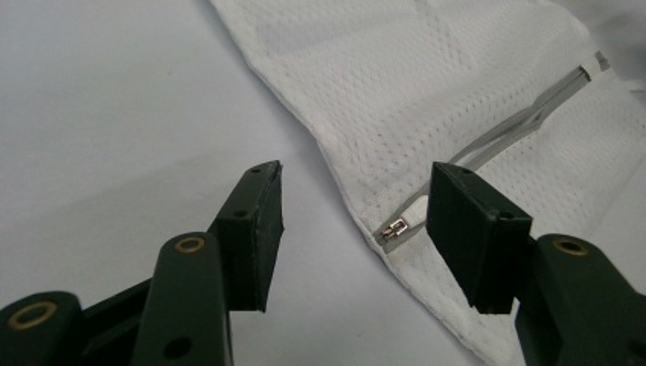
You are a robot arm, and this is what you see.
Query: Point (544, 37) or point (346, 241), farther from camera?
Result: point (544, 37)
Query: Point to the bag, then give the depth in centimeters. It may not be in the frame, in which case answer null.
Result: (425, 84), 20.0 centimetres
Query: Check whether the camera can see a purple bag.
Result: nope
